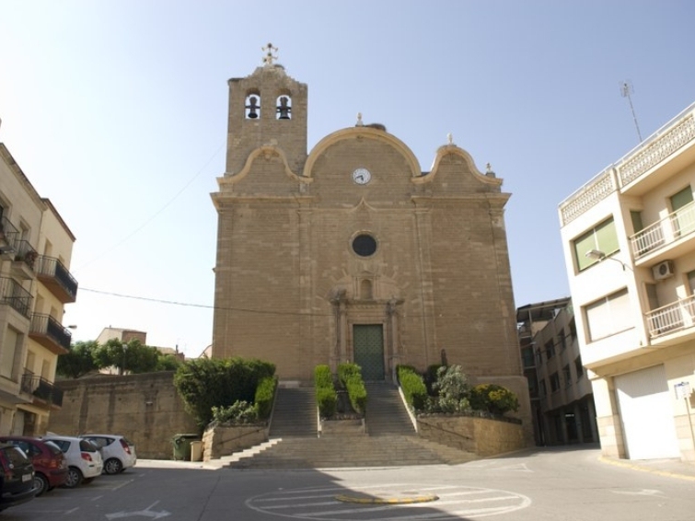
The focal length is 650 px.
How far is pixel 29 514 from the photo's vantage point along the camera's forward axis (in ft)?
32.7

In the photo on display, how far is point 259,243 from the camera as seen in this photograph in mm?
28837

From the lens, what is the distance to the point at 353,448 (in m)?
18.7

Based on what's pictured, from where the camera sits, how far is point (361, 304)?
2795 centimetres

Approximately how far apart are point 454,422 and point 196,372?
943 centimetres

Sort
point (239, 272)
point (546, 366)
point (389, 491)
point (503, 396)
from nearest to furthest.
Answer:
point (389, 491)
point (503, 396)
point (239, 272)
point (546, 366)

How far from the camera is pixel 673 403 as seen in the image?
15.2 meters

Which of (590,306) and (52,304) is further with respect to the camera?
(52,304)

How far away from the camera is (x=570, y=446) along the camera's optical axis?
24.9m

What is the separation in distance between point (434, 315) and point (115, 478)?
15.4 metres

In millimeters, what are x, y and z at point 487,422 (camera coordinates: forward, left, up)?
(21548, -4657, -5405)

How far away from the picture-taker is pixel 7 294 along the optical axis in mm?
19907

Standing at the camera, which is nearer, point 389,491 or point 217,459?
point 389,491

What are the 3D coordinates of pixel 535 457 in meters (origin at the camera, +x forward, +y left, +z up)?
(19.77, -5.74, -6.00)

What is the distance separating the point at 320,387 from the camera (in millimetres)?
22155

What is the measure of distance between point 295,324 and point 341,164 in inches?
314

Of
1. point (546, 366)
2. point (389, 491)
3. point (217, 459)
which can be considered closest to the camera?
point (389, 491)

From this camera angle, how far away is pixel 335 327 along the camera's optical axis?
2759 centimetres

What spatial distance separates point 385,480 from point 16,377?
12409 mm

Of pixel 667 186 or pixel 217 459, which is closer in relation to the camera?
pixel 667 186

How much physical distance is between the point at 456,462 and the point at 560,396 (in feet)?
61.8

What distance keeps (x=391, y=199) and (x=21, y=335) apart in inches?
642

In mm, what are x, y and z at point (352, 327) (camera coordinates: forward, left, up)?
(27672, -198, -2842)
